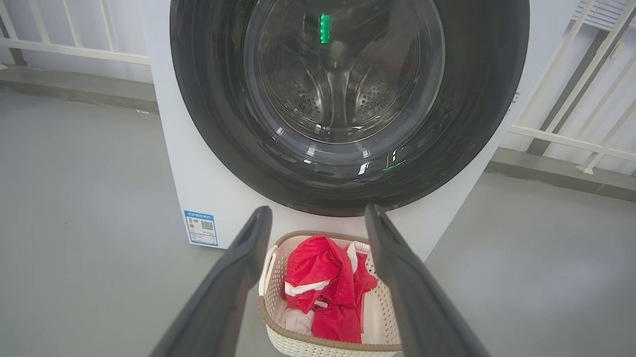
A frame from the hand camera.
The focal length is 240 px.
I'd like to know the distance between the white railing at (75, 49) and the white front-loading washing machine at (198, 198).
52.6 inches.

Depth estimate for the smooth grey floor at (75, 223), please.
25.7 inches.

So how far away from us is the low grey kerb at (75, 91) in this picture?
46.2 inches.

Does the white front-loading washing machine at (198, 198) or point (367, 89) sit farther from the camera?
The white front-loading washing machine at (198, 198).

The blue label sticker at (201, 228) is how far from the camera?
23.3 inches.

